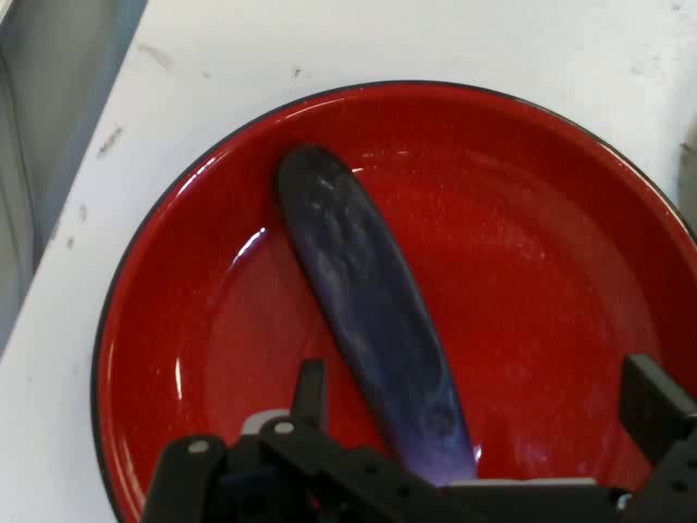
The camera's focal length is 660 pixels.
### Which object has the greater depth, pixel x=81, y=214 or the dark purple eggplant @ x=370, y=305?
pixel x=81, y=214

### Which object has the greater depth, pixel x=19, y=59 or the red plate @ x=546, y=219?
pixel x=19, y=59

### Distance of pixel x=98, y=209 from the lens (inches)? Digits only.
12.5

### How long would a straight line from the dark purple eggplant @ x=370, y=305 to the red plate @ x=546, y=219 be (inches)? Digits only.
3.9

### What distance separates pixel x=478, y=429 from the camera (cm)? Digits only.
27.3

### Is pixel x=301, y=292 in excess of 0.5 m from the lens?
no

